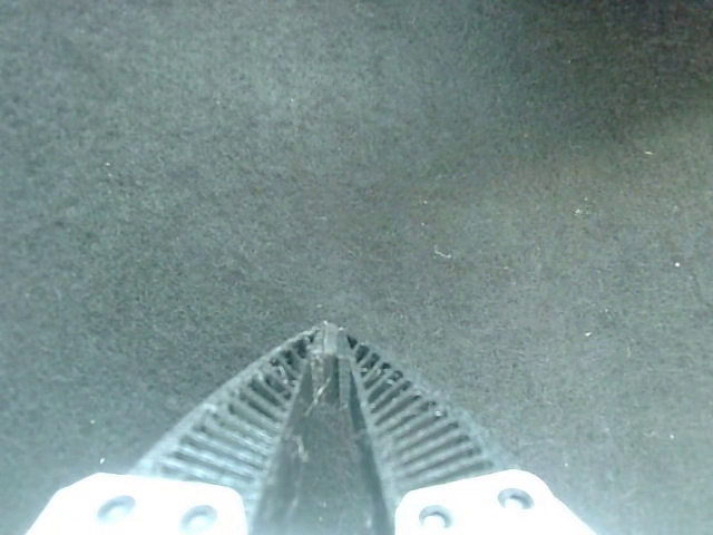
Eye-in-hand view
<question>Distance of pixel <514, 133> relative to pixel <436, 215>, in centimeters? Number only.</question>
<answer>3.6</answer>
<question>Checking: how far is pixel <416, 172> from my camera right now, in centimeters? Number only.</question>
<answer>15.4</answer>
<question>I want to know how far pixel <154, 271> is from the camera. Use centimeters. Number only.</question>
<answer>14.6</answer>
